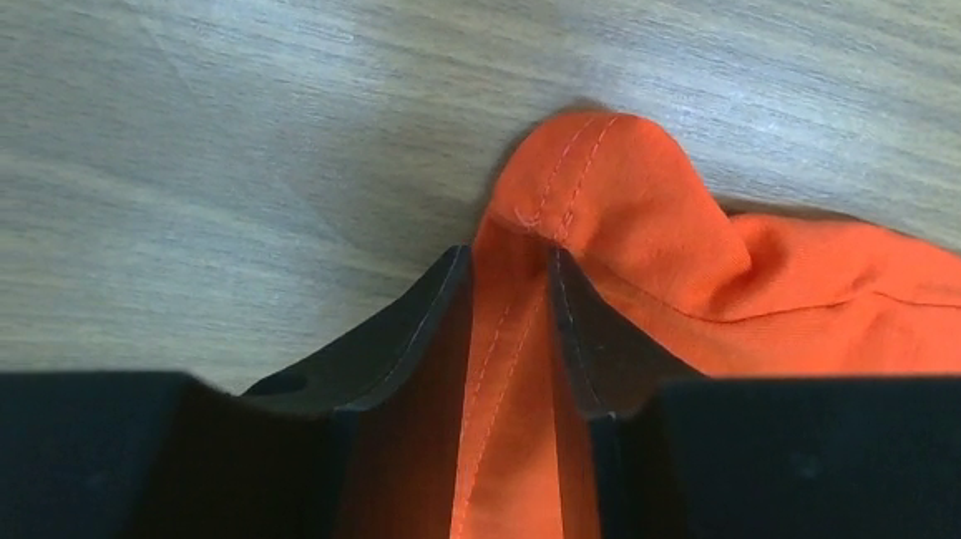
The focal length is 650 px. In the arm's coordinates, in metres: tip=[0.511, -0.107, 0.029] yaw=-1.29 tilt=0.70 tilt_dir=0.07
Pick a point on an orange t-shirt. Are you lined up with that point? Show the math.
Orange t-shirt: pixel (573, 189)
Going straight down, the gripper lands at: (503, 251)
Offset right in the picture ~ 0.016 m
Offset up in the picture ~ 0.015 m
Picture right, in the arm's axes = (cos(yaw), sin(yaw)) = (cos(-1.29), sin(-1.29)) = (0.277, -0.961)
Picture up, in the arm's axes = (-sin(yaw), cos(yaw)) = (0.961, 0.277)
Move = offset right * picture right + offset up * picture up = 0.016 * (0.277, -0.961) + 0.015 * (0.961, 0.277) = (0.019, -0.011) m
New position = tip + move = (0.511, -0.107) + (0.019, -0.011) = (0.530, -0.118) m
Length of the move = sqrt(0.019**2 + (-0.011)**2) = 0.022 m
Lined up (within 0.02 m)? 0.022 >= 0.02, so no
